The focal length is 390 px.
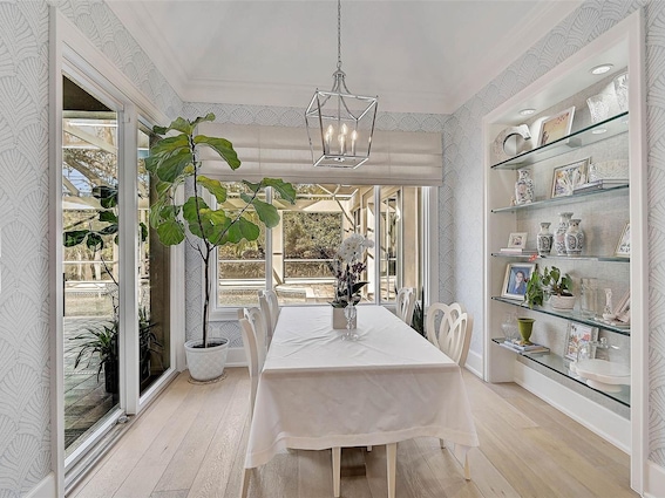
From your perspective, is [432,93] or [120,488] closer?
[120,488]

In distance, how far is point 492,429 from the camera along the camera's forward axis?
2507 mm

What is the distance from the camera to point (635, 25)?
6.17 feet

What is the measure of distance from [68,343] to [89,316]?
0.23 m

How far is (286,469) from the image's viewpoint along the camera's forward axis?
6.88ft

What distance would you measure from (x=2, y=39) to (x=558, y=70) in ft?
9.50

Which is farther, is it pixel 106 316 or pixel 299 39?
pixel 299 39

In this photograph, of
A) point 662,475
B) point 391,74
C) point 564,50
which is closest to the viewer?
point 662,475

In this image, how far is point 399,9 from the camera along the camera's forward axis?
11.0 ft

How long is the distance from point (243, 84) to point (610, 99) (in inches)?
120

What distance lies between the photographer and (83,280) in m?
2.33

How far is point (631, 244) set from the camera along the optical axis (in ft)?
6.27

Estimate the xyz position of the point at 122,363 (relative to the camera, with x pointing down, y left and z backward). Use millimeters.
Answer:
(780, 1420, -2728)

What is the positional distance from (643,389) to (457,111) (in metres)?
3.04

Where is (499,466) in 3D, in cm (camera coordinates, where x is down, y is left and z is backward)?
(117, -89, -207)

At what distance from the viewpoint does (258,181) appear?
3970mm

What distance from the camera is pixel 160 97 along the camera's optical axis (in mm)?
3271

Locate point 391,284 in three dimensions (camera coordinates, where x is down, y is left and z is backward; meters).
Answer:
(0.40, -0.68, -4.50)

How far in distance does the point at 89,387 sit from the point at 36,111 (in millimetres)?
1623

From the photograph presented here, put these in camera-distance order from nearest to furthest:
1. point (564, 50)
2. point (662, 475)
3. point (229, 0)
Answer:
point (662, 475) < point (564, 50) < point (229, 0)

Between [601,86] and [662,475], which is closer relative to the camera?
[662,475]

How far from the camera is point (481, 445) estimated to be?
2.30 m

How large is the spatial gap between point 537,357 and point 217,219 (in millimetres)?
2668
